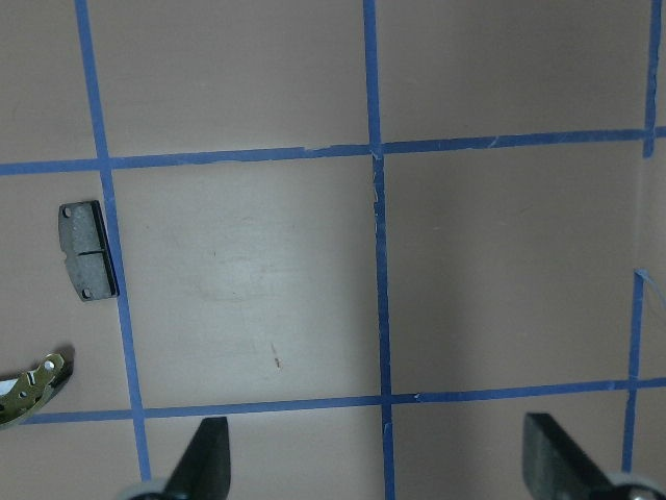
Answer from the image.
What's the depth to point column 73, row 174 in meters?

0.424 m

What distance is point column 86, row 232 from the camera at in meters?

0.423 m

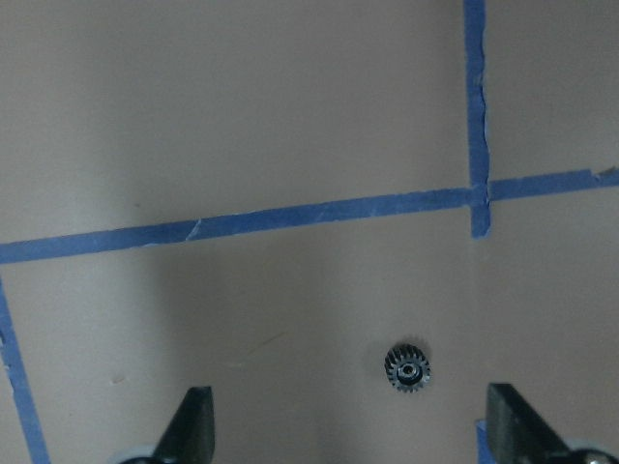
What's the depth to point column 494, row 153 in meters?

0.214 m

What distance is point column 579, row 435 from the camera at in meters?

0.248 m

